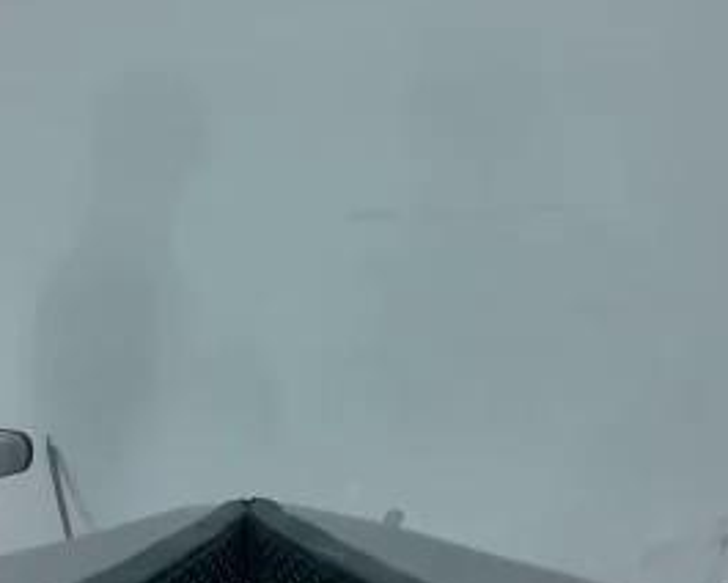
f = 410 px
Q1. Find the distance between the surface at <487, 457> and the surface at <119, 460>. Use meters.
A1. ~0.77 m

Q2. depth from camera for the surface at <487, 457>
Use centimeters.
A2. ~79 cm

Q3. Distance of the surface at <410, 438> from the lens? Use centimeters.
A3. ~78 cm

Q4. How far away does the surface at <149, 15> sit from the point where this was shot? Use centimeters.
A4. ~66 cm

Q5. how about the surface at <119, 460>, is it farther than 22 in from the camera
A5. yes

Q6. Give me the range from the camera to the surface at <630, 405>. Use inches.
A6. ~31 in

